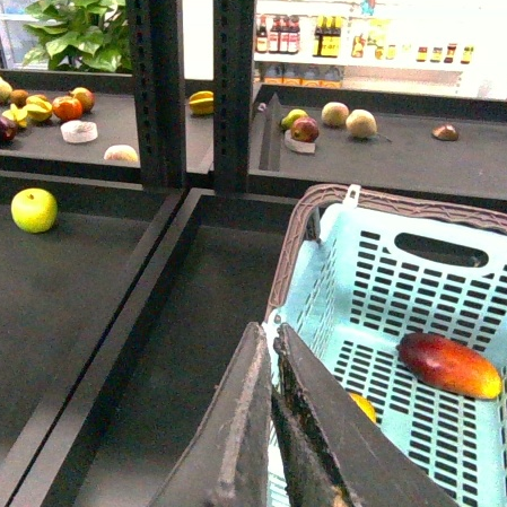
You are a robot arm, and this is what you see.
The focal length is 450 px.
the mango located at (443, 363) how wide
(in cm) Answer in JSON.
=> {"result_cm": 6.0}
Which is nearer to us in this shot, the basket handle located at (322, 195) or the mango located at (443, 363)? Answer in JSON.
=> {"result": "basket handle"}
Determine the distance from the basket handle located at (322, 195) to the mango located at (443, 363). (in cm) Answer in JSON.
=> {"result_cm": 30.0}
